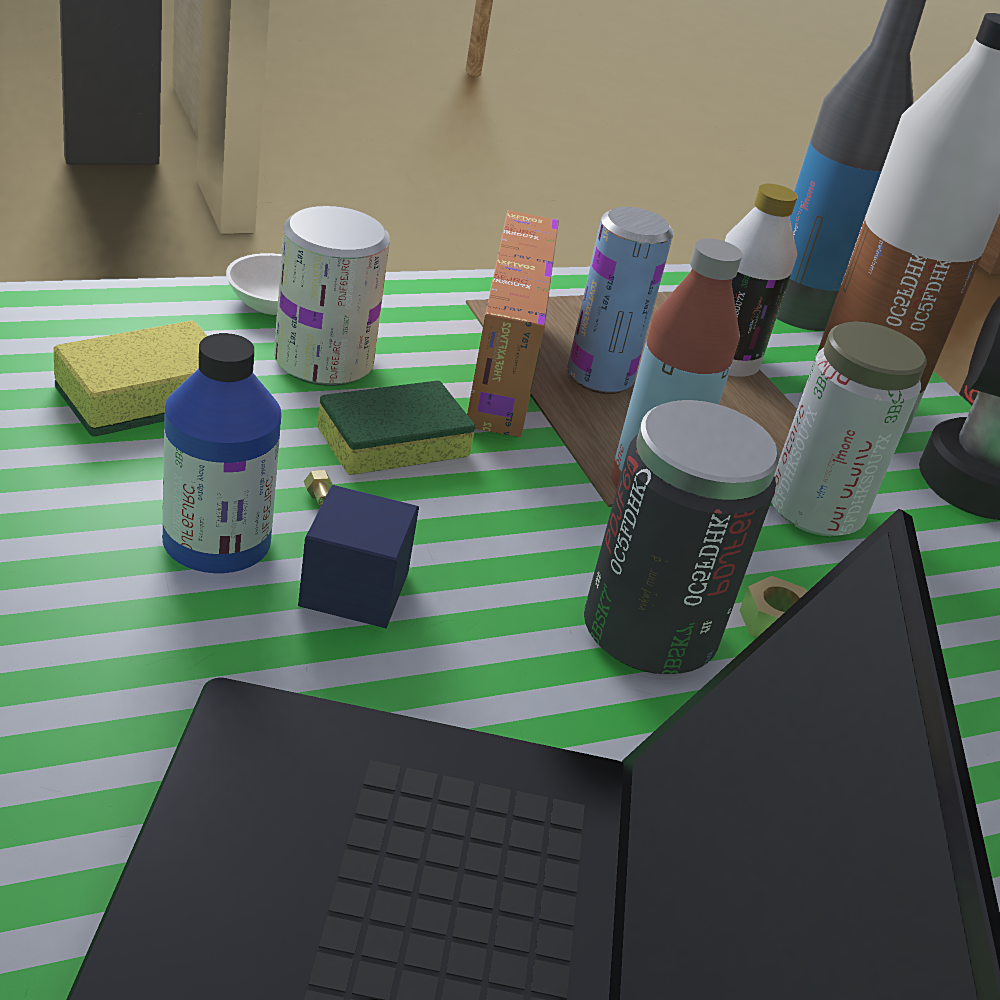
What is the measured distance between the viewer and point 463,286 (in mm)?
1123

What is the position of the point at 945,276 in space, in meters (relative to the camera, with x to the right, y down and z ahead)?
(0.318, -0.160, 0.950)

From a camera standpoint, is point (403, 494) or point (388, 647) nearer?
point (388, 647)

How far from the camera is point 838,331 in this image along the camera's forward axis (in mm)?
864

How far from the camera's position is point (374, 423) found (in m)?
0.888

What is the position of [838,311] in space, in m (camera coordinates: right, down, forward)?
(0.257, -0.143, 1.009)

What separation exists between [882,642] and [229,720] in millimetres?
328

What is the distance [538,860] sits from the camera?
2.096ft

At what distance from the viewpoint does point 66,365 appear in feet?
2.867

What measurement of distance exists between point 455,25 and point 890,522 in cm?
344.6

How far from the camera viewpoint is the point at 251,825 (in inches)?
24.74

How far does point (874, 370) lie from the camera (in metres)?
0.833

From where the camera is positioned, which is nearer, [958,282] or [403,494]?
[403,494]

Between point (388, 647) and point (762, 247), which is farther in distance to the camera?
point (762, 247)

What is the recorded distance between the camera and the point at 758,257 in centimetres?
101.1

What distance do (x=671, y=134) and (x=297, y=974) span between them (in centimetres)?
303.4

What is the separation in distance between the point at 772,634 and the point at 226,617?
0.311 meters
